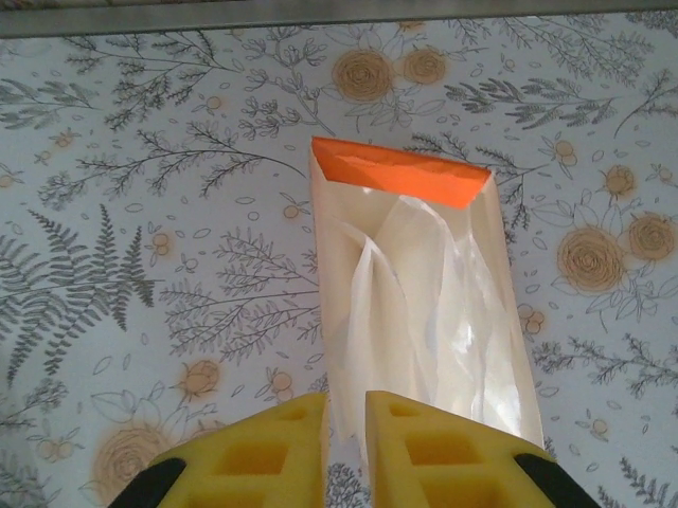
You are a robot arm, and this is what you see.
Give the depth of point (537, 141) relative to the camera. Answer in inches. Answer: 10.3 in from the camera.
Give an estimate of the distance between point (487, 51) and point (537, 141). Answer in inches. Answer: Close to 2.8 in.
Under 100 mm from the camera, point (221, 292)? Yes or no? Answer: No
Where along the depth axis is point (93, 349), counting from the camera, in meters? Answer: I'd estimate 0.230 m.
